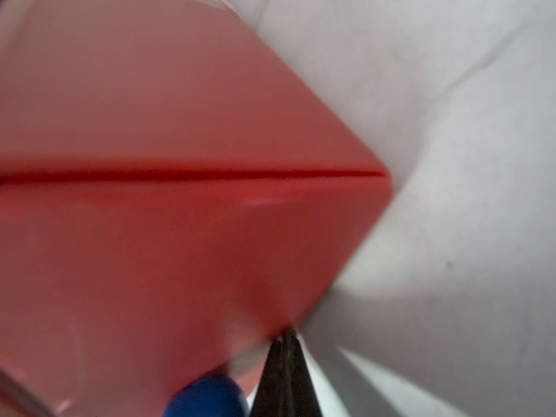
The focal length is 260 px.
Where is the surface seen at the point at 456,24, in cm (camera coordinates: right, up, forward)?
(3.0, 2.9, 4.2)

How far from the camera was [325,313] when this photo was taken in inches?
3.34

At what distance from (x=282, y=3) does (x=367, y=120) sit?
46mm

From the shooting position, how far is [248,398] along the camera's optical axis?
0.411ft

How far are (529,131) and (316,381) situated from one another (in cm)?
7.1

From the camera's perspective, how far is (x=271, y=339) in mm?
87

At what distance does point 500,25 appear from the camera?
1.48 inches

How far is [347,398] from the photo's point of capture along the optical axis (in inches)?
3.11

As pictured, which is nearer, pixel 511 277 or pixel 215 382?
pixel 511 277

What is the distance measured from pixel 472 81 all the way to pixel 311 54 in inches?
1.59

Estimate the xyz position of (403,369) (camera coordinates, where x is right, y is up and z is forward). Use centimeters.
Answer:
(3.0, -3.6, 6.0)

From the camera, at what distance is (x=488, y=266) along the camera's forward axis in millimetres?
43

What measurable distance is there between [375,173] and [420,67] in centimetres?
2.0

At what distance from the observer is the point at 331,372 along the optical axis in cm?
8.5

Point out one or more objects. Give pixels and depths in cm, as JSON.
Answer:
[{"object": "lowest blue ball knob", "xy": [203, 408], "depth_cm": 7.5}]

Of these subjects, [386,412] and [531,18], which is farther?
[386,412]

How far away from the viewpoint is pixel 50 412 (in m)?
0.06

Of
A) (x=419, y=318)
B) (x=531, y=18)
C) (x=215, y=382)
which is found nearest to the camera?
(x=531, y=18)
